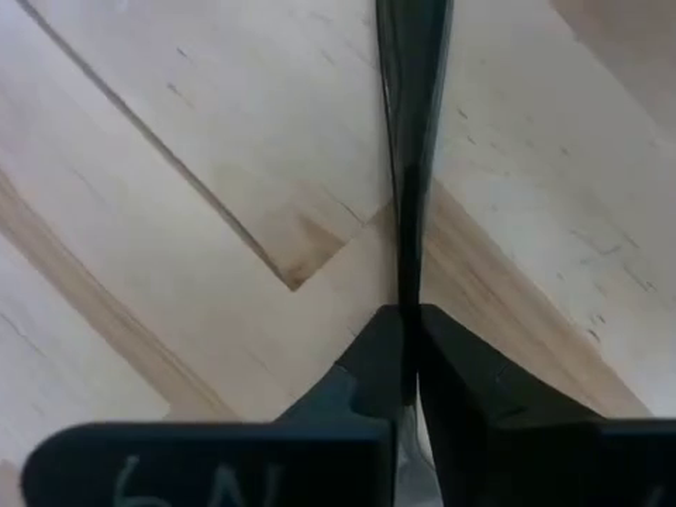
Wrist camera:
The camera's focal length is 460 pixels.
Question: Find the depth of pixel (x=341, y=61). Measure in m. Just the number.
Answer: 0.100

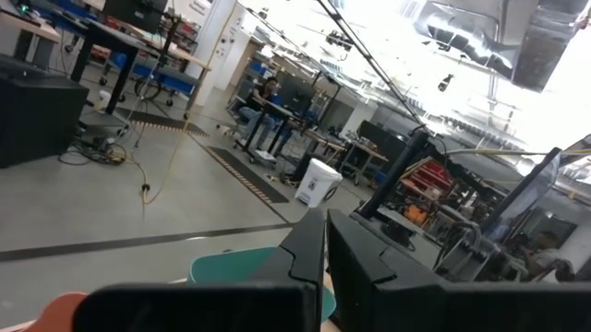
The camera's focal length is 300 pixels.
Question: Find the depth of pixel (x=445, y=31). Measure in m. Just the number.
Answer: 3.610

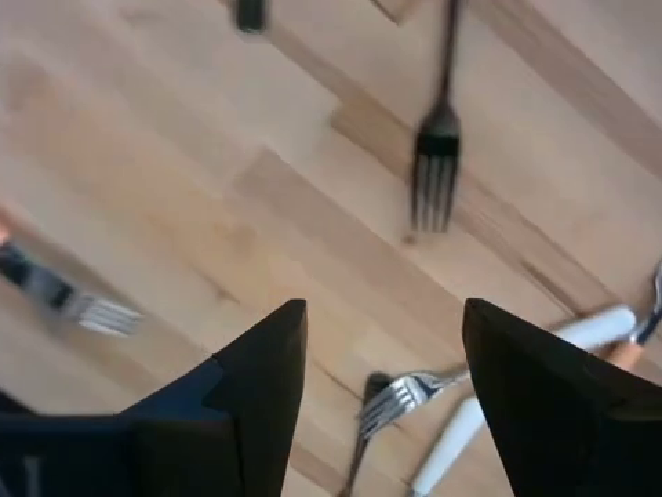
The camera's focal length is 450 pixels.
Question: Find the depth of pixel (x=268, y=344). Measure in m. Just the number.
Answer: 0.079

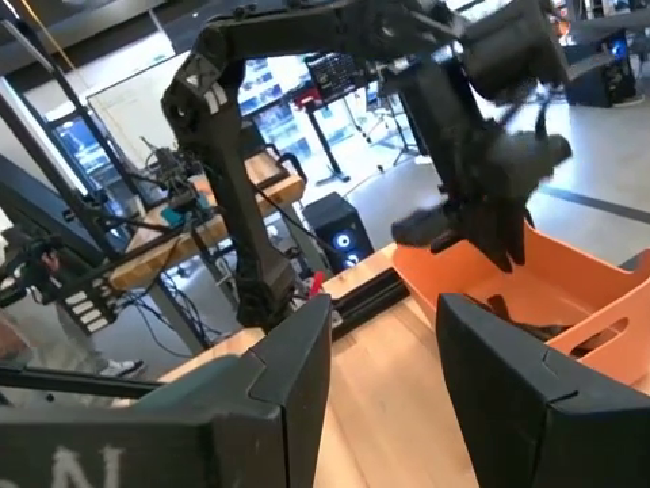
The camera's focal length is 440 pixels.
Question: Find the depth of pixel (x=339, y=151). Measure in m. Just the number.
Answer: 4.640

